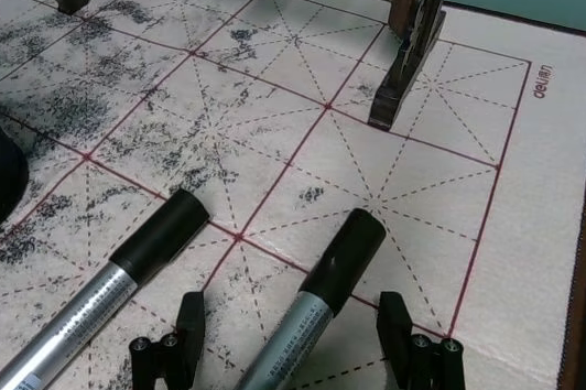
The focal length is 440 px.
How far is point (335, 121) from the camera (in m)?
0.246
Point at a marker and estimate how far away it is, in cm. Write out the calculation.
Position in the image: (329, 283)
Endpoints: (293, 302), (326, 324)
Span in pixels = √((326 − 293)² + (324 − 302)²) = 40 px
Real span ≈ 1.5 cm
Depth = focal length × real span ÷ span in pixels = 440 × 1.5 ÷ 40 = 16.5 cm
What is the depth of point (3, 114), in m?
0.255
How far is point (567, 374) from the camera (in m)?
0.159
